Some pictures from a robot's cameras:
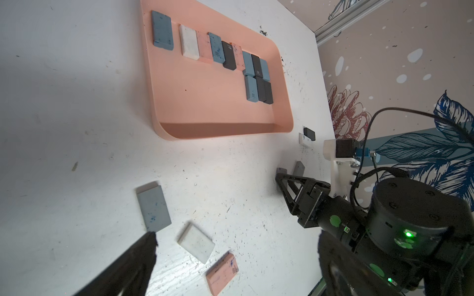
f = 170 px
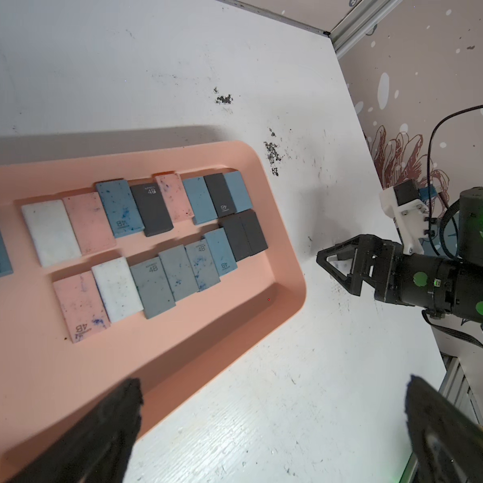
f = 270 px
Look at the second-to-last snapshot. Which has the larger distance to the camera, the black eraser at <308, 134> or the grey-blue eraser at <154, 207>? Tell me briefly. The black eraser.
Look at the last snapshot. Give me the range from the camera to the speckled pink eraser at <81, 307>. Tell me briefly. 20.2 centimeters from the camera.
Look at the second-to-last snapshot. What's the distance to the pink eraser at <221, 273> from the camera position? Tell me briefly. 22.3 centimeters or so.
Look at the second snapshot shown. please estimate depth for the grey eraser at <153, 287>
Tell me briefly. Roughly 23.3 centimeters from the viewpoint.
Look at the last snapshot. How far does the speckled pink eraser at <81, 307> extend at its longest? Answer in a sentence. I'd guess 4.4 centimeters.
